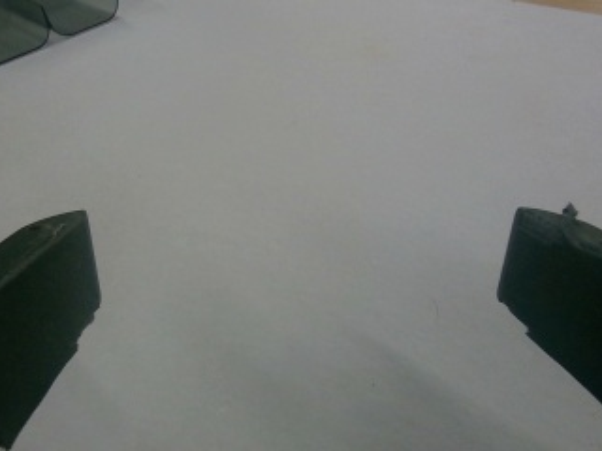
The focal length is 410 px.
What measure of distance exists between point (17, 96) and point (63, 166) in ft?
0.29

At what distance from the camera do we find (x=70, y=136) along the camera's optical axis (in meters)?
0.21

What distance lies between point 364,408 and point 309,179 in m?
0.10

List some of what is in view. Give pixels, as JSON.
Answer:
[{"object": "box", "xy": [12, 23]}]

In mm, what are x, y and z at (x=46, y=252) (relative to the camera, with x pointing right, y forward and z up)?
(-44, 66, -5)

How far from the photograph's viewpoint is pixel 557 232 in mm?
79

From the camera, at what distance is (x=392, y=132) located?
21.1 centimetres

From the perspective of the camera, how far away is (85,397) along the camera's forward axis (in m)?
0.12

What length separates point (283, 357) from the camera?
128 mm

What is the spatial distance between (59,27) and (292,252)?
0.28 meters

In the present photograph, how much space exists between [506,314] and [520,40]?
0.736 ft

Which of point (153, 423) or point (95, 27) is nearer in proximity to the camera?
point (153, 423)

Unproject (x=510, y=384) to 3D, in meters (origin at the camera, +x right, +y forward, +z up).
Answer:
(0.061, 0.124, -0.046)

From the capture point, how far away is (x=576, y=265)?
74mm

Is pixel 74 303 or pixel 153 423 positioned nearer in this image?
pixel 74 303

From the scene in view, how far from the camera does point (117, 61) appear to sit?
27.0cm

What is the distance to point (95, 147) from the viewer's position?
20.2 cm

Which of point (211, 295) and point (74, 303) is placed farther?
point (211, 295)
